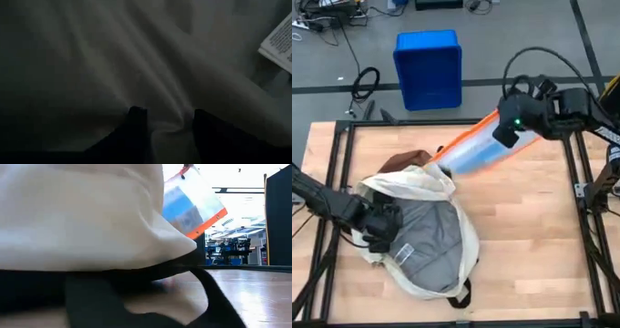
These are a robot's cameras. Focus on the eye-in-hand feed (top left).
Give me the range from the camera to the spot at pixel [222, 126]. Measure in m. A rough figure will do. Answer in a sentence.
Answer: It's 0.07 m away.
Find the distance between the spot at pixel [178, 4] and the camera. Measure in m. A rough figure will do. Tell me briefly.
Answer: About 0.13 m.
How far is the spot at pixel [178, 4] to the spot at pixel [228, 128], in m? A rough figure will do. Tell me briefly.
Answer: Looks like 0.10 m.
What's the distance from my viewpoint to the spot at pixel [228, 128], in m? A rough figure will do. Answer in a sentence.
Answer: It's roughly 0.07 m from the lens.
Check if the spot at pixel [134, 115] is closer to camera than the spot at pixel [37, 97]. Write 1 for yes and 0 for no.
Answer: 1
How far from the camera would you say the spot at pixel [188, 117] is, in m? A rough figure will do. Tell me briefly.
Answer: 0.11 m, roughly.
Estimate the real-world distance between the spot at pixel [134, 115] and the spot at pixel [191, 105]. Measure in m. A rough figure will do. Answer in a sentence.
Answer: The distance is about 0.05 m.
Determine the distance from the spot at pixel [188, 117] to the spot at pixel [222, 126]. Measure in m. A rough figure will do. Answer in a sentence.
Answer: I'd say 0.04 m.
